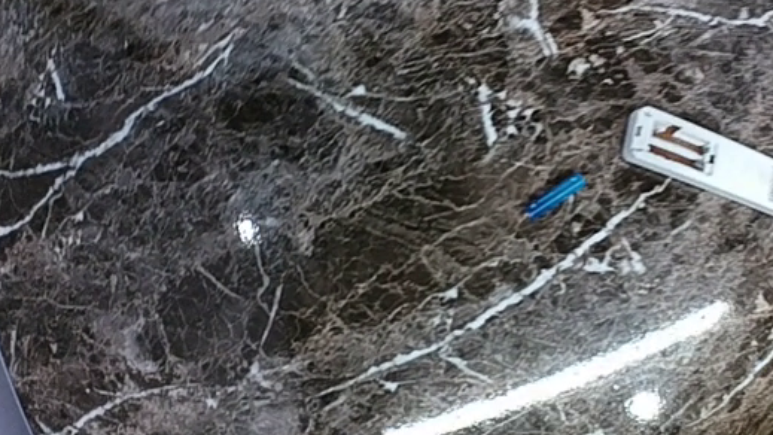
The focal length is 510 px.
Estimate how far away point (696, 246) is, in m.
0.32
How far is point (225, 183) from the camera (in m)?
0.31
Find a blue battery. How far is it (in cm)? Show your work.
Position in the image: (574, 185)
Opposite edges: (527, 216), (582, 178)
Size in the image = √((582 - 527)² + (216 - 178)²) = 67 px
Physical size ≈ 4.3 cm
Distance = focal length × physical size / size in the image = 510 × 4.3 / 67 = 32.7 cm
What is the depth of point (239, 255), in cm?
31.2
